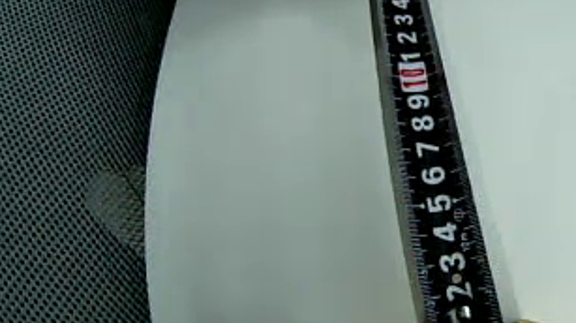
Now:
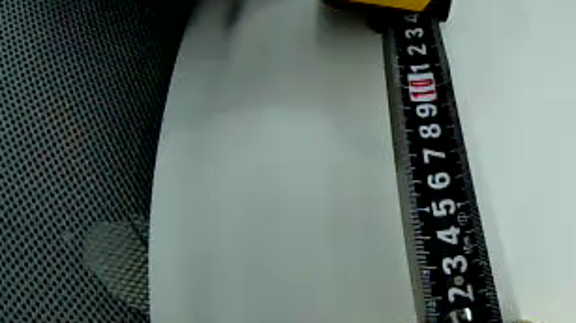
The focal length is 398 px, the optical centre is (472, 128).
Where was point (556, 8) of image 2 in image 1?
out of view
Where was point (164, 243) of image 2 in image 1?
[161, 144]
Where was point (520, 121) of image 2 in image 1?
[486, 13]
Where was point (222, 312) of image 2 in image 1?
[210, 197]
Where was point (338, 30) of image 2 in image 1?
out of view
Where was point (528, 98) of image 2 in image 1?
out of view
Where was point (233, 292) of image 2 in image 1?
[222, 175]
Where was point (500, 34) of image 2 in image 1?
out of view
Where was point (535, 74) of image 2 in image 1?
out of view
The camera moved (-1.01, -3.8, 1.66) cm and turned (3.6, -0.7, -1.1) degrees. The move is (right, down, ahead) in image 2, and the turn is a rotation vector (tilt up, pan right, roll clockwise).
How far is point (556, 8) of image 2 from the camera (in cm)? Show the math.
In image 1: out of view, so can't triangulate
Estimated depth ≈ 18.8 cm
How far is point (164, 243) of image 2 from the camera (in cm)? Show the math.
In image 1: (161, 144)
Lens distortion: too large to triangulate
Estimated depth ≈ 13.5 cm
